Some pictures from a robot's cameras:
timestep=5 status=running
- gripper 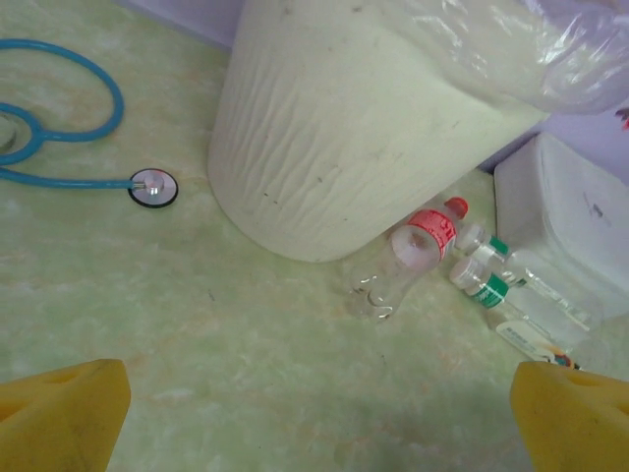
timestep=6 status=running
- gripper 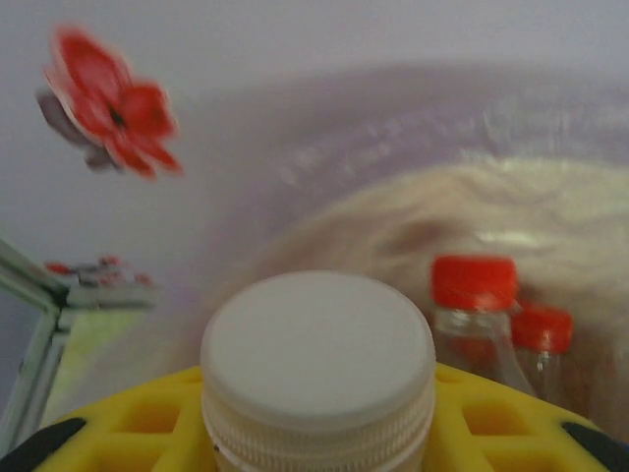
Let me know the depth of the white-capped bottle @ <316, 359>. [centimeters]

6.1

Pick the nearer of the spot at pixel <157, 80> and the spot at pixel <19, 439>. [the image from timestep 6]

spot at pixel <157, 80>

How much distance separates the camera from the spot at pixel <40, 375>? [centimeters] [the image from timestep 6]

42.3

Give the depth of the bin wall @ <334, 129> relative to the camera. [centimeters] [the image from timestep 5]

25.1

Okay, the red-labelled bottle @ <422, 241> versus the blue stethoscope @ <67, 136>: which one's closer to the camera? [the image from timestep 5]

blue stethoscope

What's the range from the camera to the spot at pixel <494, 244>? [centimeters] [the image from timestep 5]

50.8

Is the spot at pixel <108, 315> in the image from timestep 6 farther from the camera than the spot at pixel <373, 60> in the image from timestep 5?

Yep.

